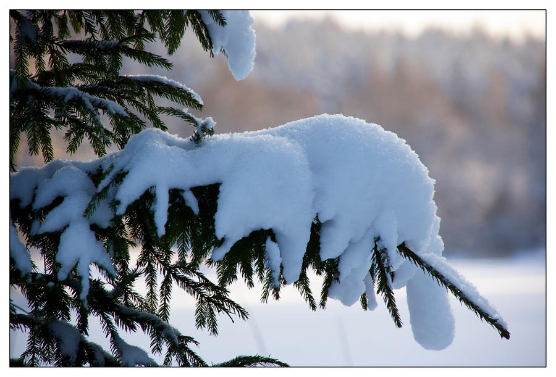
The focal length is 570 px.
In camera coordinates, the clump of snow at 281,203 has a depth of 68.4 centimetres.
